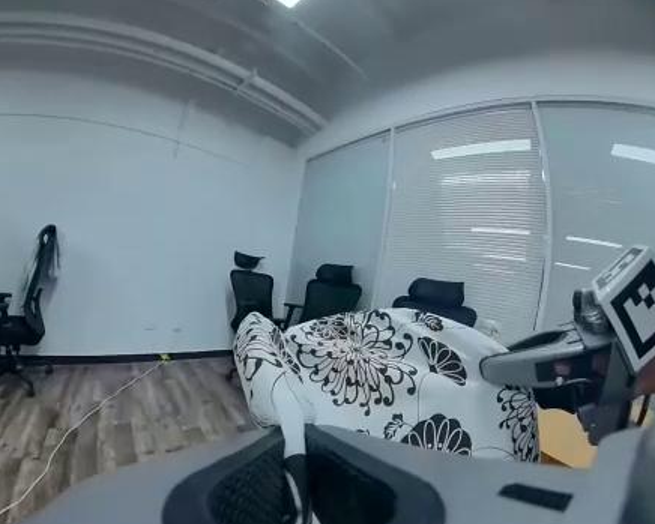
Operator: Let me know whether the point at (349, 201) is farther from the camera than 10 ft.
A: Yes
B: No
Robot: B
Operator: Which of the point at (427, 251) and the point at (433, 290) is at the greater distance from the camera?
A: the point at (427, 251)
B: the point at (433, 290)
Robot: A
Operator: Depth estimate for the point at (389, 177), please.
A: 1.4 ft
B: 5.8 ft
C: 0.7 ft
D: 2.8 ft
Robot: B
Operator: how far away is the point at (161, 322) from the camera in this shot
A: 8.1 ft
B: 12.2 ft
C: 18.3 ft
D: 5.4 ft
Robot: D
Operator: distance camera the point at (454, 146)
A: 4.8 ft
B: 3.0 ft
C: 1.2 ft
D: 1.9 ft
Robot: A
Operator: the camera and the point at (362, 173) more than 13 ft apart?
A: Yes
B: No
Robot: B
